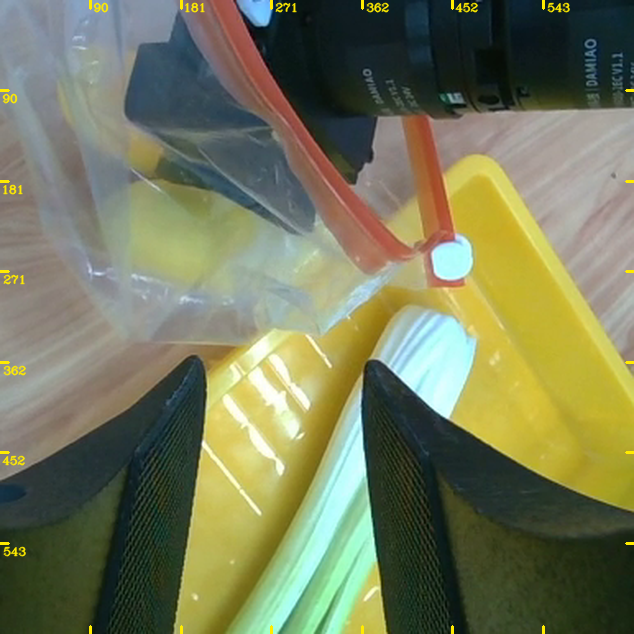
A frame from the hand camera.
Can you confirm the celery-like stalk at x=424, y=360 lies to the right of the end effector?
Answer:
yes
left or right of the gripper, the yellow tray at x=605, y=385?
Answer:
From what I can see, right.
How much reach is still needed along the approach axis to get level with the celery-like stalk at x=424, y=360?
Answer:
The celery-like stalk at x=424, y=360: 11.6 cm.
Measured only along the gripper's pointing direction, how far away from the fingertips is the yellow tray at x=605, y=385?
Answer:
Roughly 12.9 cm.
